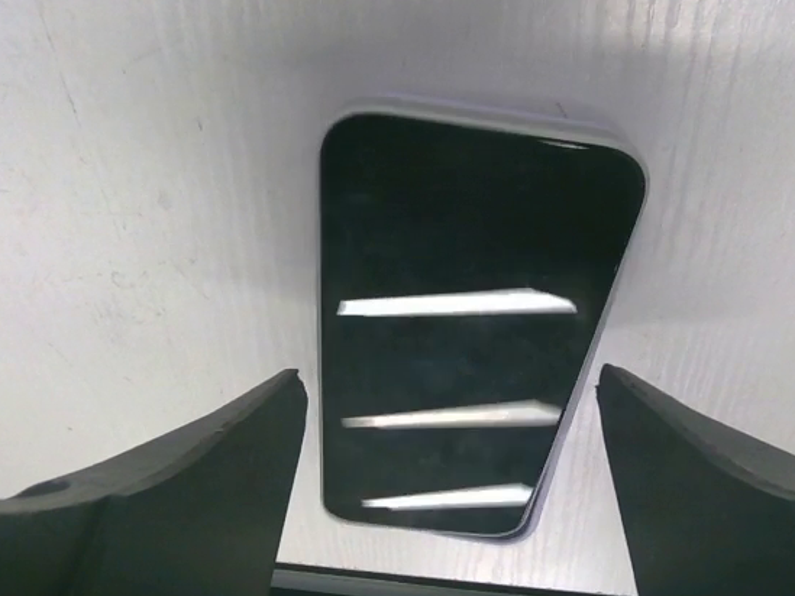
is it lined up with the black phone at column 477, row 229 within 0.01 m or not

no

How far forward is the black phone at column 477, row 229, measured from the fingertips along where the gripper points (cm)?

Around 1.9 cm to go.

